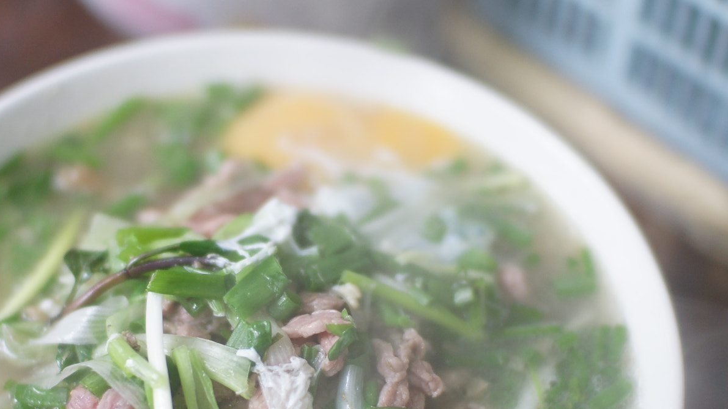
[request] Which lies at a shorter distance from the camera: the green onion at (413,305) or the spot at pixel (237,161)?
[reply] green onion at (413,305)
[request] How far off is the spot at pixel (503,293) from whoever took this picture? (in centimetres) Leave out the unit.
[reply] 31.0
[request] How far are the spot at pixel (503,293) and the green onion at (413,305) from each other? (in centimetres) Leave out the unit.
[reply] 3.3
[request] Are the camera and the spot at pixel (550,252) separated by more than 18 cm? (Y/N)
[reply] Y
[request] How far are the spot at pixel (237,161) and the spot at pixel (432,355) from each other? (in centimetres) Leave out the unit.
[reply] 9.0
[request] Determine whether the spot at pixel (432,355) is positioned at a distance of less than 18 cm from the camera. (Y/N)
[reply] N
